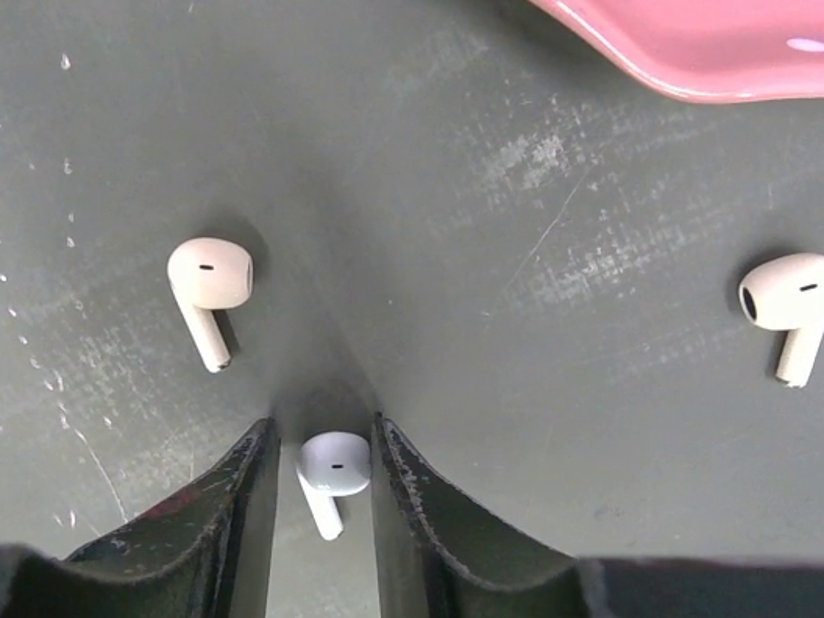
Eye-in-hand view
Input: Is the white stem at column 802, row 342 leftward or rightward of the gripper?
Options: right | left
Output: right
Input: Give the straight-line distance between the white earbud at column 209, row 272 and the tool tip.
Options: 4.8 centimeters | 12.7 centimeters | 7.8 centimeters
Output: 4.8 centimeters
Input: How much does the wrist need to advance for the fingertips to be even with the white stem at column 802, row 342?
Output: 0.5 centimeters
